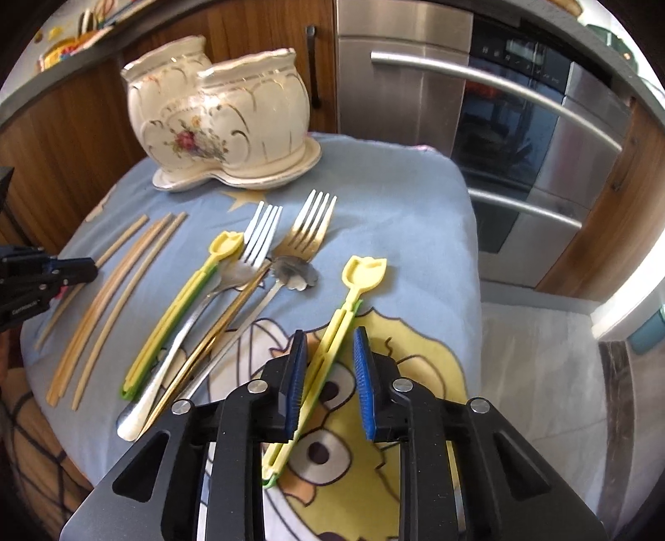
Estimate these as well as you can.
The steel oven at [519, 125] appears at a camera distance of thirty centimetres.
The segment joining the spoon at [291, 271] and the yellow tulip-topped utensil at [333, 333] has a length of five centimetres.
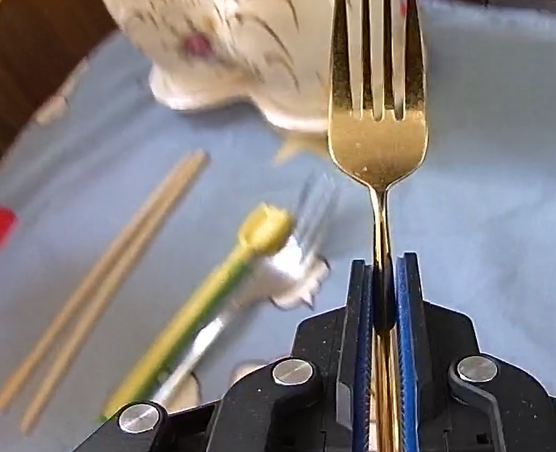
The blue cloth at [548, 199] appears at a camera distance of twenty centimetres.
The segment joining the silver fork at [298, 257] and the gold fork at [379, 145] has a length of twelve centimetres.
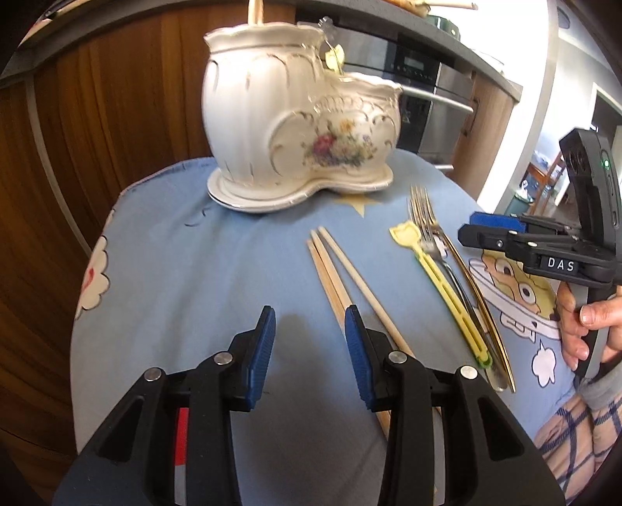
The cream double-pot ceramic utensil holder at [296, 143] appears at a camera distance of fifteen centimetres.
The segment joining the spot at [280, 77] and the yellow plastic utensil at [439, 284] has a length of eighteen centimetres.
